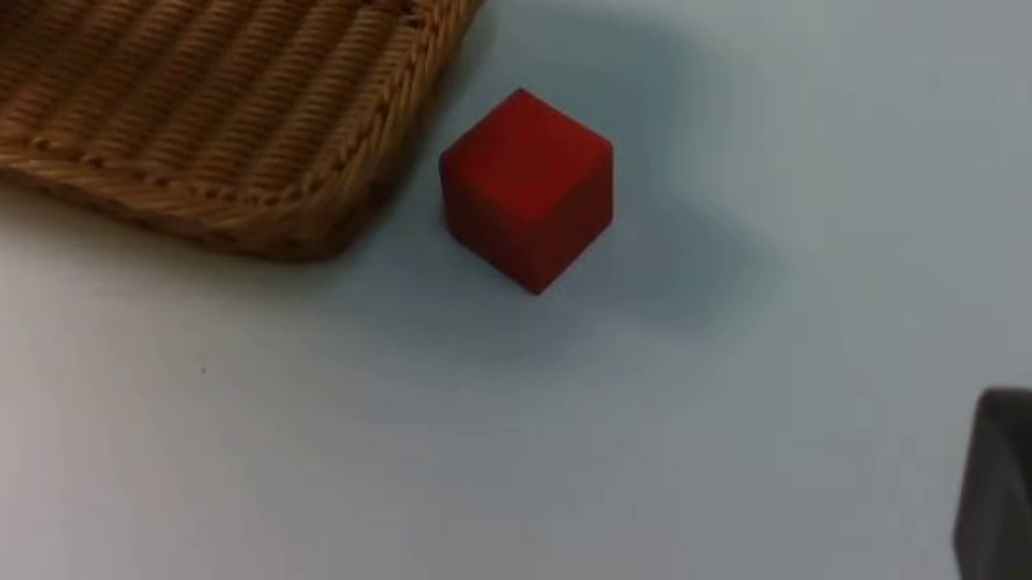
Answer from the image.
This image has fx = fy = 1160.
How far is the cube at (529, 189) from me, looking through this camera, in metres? Close to 0.43 m.
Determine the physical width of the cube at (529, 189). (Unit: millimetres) That'd be about 68 mm.
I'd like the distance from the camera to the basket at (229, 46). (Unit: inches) It's roughly 21 in from the lens.
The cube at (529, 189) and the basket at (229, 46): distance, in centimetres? Approximately 19 cm.
